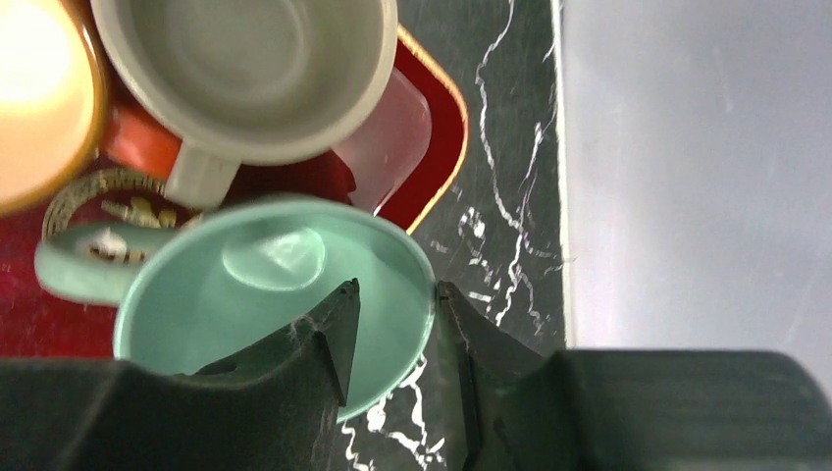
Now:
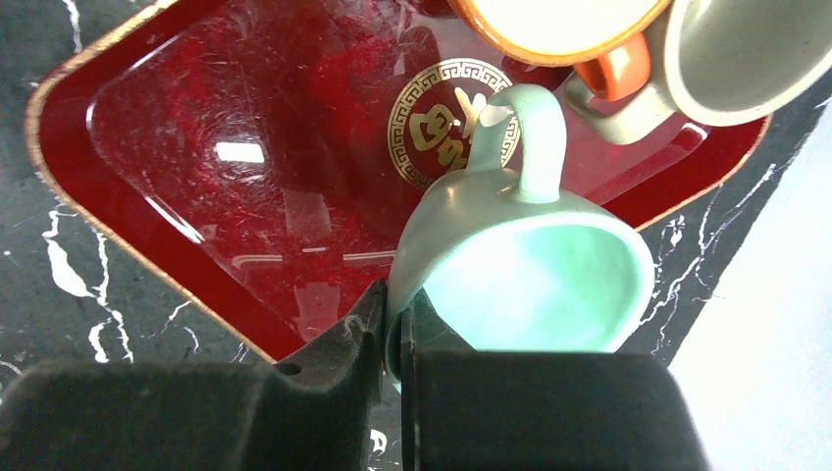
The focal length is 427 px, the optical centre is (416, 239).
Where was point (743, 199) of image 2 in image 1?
[528, 167]
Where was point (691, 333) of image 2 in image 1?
[566, 300]
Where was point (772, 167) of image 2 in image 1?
[538, 127]
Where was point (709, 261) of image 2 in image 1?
[535, 233]
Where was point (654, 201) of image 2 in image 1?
[404, 219]
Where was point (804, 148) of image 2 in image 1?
[560, 99]
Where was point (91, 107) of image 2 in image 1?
out of view
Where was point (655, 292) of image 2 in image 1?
[497, 282]
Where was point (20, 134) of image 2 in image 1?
out of view
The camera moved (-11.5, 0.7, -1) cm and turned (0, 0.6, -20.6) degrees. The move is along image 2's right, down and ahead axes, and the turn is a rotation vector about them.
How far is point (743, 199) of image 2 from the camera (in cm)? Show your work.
Same point in image 1: (528, 167)
Lens distortion: small
With the camera's turn undone = (528, 167) rotated by (0, -0.6, 20.6) degrees = (541, 210)
Shift in x = 541 - 743 = -202 px
Pixels from centre = 541 - 416 = 125 px
Depth = (focal length * move right - pixels from centre * move ahead) / shift = (427 * (-11.5) - 125 * (-1)) / (-202) = (-4910.5 - (-125)) / (-202) = -4785.5 / (-202) = 23.7 cm
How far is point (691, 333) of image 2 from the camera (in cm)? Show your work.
Same point in image 1: (566, 300)
Lens distortion: small
With the camera's turn undone = (566, 300) rotated by (0, -0.6, 20.6) degrees = (530, 348)
Shift in x = 530 - 691 = -161 px
Pixels from centre = 530 - 416 = 114 px
Depth = (focal length * move right - pixels from centre * move ahead) / shift = (427 * (-11.5) - 114 * (-1)) / (-161) = (-4910.5 - (-114)) / (-161) = -4796.5 / (-161) = 29.8 cm
